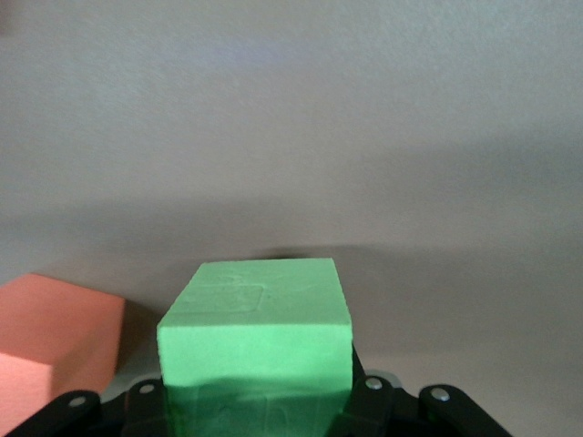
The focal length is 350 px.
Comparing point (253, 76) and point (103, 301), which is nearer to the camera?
point (253, 76)

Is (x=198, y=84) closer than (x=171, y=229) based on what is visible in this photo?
Yes

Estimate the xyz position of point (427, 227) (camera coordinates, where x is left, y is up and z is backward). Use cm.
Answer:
(-7.1, -0.4, -18.6)

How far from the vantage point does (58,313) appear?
17.7 cm

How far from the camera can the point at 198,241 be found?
196mm

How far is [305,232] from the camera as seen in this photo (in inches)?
7.50

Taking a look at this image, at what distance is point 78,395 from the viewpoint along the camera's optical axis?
10.5 cm

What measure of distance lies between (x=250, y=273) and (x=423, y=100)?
0.115 m

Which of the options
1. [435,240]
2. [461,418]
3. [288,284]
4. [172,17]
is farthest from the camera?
[435,240]

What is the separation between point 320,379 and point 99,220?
0.156 m

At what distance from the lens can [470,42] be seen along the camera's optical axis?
0.528 ft

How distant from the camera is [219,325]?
0.100 m

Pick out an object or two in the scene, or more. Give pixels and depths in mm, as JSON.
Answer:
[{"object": "green foam cube", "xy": [257, 338], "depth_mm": 100}]

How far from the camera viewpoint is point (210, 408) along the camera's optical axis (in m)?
0.104

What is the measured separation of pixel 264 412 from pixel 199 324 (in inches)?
1.28

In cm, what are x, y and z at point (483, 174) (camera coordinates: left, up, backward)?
(-9.6, 2.3, -17.7)

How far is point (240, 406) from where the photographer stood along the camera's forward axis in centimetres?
10.3

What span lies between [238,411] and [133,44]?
0.552 feet
